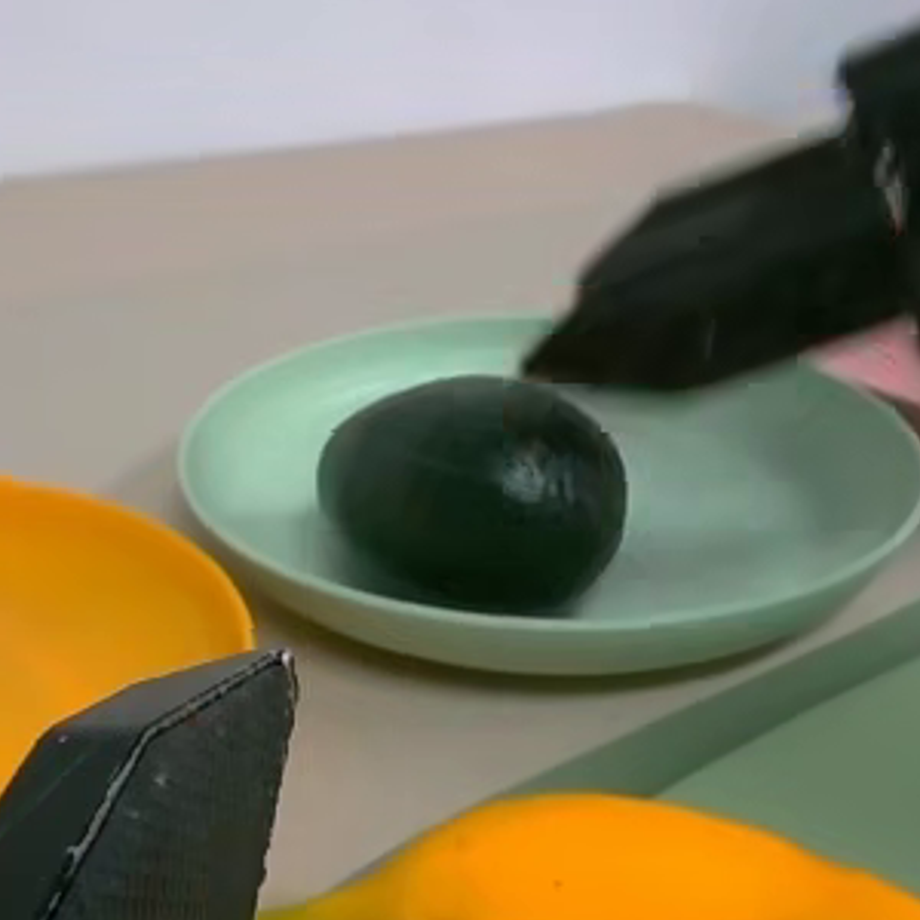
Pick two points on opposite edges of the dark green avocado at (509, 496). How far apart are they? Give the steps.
True span ≈ 7.0 cm
Endpoints: (317, 473), (624, 511)
Apparent span = √((624 − 317)² + (511 − 473)²) = 309 px
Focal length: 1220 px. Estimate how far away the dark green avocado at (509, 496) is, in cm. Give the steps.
Distance = focal length × true span ÷ apparent span = 1220 × 7.0 ÷ 309 = 27.6 cm
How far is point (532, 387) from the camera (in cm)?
27.1
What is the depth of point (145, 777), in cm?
7.3
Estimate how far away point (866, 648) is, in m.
0.272
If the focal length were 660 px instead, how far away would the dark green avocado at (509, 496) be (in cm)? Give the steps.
Distance = focal length × true span ÷ apparent span = 660 × 7.0 ÷ 309 = 15.0 cm
